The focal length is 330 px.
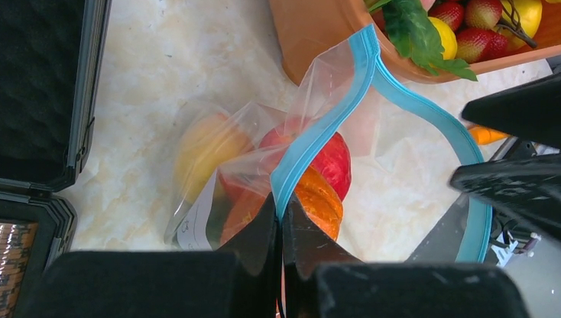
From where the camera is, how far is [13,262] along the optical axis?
0.22m

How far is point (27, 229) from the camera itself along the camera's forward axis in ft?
0.75

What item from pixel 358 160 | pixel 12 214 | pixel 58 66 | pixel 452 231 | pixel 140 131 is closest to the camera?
pixel 58 66

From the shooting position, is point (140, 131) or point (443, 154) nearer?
point (140, 131)

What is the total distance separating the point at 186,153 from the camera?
319 mm

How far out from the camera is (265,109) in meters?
0.35

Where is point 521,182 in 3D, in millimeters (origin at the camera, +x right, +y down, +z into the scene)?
(106, 10, 143)

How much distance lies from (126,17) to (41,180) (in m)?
0.17

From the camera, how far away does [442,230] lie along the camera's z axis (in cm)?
44.8

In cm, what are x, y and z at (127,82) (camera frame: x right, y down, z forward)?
(-14.4, -7.2, 31.0)

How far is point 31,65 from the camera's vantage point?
0.21 meters

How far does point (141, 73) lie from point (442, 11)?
325 mm

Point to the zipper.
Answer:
(329,117)

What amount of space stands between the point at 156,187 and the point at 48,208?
0.301 ft

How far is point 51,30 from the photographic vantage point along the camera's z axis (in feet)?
0.64

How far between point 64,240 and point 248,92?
0.21m

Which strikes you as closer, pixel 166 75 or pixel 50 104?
pixel 50 104

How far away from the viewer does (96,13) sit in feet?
0.59
